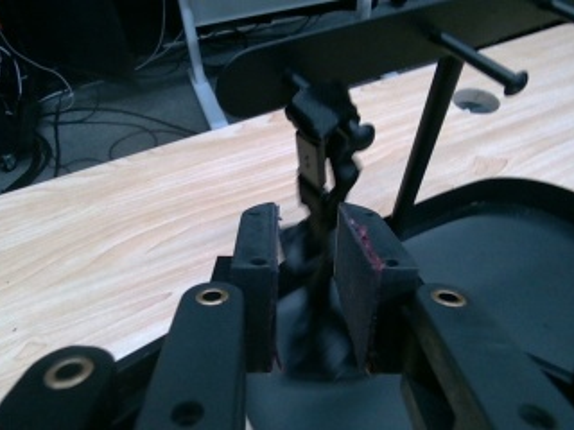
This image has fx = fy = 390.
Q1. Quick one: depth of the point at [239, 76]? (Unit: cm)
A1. 12.2 cm

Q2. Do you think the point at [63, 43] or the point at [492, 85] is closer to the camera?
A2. The point at [492, 85]

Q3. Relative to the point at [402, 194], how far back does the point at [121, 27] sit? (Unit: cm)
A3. 101.1 cm

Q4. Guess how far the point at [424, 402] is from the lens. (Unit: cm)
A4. 6.7 cm

